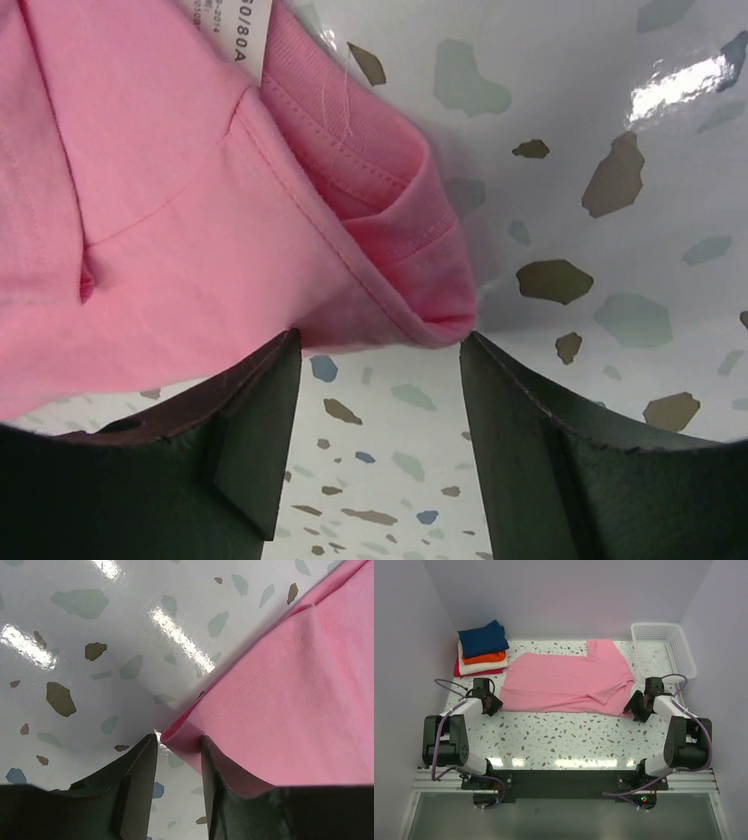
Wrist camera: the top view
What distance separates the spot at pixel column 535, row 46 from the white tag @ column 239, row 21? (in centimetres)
7.2 centimetres
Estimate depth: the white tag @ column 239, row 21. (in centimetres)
11.2 centimetres
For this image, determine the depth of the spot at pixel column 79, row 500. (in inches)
1.9 inches
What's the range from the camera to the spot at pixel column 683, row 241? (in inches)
4.7 inches
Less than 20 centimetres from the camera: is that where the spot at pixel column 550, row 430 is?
Yes
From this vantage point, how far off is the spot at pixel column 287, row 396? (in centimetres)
12.8 centimetres
